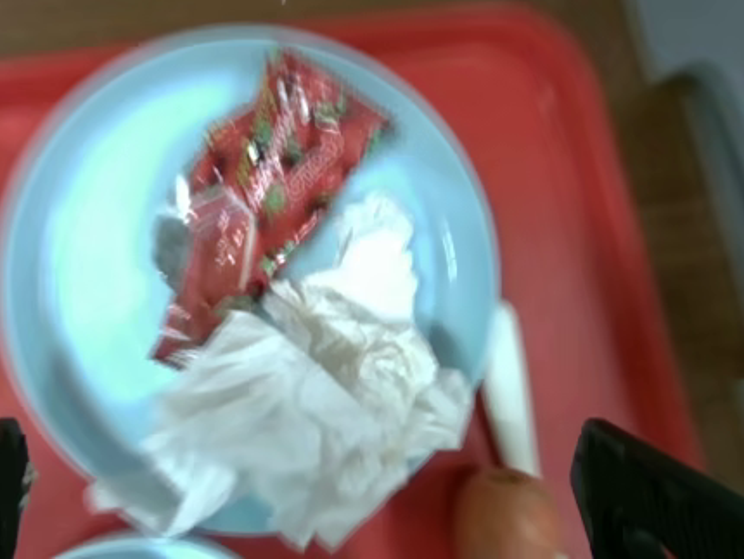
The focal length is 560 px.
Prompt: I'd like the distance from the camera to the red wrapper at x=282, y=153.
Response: Roughly 22.1 cm

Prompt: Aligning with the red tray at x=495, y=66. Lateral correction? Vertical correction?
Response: Right 9.0 cm and up 3.4 cm

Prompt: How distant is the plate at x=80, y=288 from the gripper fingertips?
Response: Roughly 14.2 cm

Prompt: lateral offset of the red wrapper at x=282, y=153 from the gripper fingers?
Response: Left 0.8 cm

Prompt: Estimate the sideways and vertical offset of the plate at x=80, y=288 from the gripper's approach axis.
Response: Left 8.3 cm and down 3.3 cm

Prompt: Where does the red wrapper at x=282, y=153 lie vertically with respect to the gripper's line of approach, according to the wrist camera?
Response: Up 0.9 cm

